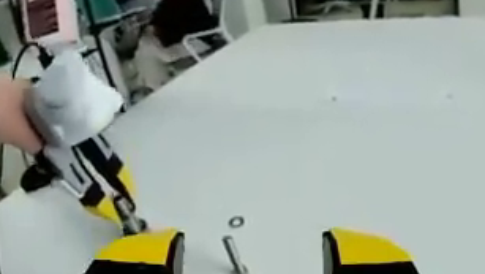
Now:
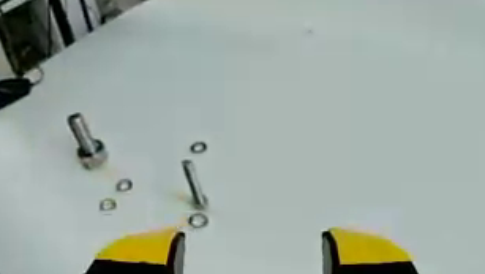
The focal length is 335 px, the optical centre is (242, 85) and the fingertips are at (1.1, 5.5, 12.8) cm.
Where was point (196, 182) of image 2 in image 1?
[236, 254]
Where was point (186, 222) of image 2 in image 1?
out of view
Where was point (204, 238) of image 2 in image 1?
out of view
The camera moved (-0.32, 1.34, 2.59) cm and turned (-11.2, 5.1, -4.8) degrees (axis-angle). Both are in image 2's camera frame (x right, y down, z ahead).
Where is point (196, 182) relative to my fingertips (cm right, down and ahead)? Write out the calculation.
Same point in image 1: (236, 254)
Lens distortion: too large to triangulate
Depth by eye ≈ 28.8 cm
Right of the camera ≈ -4.1 cm
Down from the camera ≈ 8.7 cm
Offset = (right, down, depth) - fingertips = (-4.1, 8.7, 28.8) - (1.1, 5.5, 12.8) = (-5.2, 3.2, 16.0) cm
Would closing now pinch that exact spot? no
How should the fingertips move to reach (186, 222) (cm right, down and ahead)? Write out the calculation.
Same point in image 1: out of view, so can't triangulate
Depth by eye ≈ 29.1 cm
Right of the camera ≈ -5.2 cm
Down from the camera ≈ 12.7 cm
Offset = (right, down, depth) - fingertips = (-5.2, 12.7, 29.1) - (1.1, 5.5, 12.8) = (-6.3, 7.2, 16.3) cm
Would closing now pinch that exact spot? no
